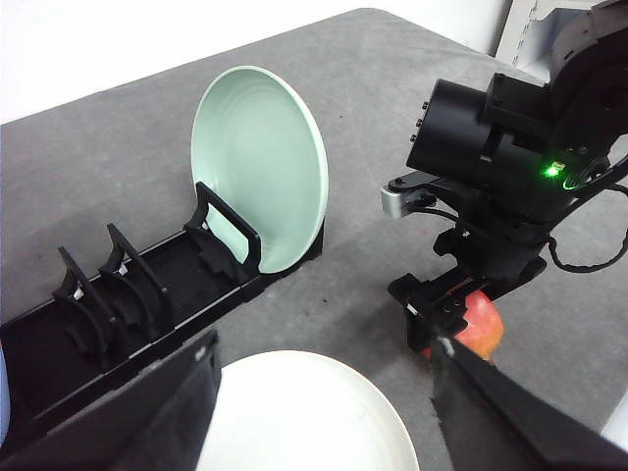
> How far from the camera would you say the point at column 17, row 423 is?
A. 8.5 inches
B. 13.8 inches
B
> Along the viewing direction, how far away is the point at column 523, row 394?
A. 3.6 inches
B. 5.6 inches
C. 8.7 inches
A
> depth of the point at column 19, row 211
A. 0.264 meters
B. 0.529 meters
B
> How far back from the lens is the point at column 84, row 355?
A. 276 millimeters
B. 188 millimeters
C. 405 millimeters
C
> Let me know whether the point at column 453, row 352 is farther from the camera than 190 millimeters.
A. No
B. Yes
A
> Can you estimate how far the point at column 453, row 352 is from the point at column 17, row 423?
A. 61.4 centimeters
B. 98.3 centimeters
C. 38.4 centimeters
C
